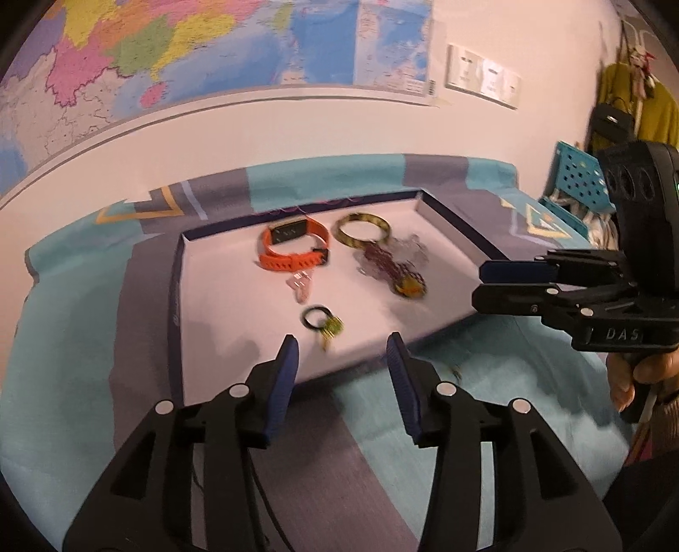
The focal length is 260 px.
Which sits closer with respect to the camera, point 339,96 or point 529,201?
point 339,96

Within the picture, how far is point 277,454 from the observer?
123 mm

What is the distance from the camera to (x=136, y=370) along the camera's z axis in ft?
0.473

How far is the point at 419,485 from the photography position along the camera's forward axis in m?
0.110

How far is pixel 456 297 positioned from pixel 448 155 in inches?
14.06

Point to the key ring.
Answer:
[319,319]

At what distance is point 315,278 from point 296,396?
111 millimetres

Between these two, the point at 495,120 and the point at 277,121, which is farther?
the point at 495,120

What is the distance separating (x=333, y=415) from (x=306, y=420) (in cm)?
1.7

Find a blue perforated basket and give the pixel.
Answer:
(579, 174)

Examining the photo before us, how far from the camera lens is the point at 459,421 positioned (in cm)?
6.0

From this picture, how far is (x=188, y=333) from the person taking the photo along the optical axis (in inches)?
6.85

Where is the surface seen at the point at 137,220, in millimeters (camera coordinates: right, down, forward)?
(-283, -75, 276)

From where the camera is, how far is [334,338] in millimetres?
187

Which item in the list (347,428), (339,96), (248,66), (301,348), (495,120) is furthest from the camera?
(495,120)

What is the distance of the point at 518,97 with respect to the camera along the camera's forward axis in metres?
0.400

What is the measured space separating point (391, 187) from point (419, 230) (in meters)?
0.146

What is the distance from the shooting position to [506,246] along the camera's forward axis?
0.293 m

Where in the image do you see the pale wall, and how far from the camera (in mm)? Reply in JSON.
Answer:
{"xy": [297, 128], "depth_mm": 321}

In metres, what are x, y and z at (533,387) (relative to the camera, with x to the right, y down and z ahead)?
(0.155, 0.091, 0.154)
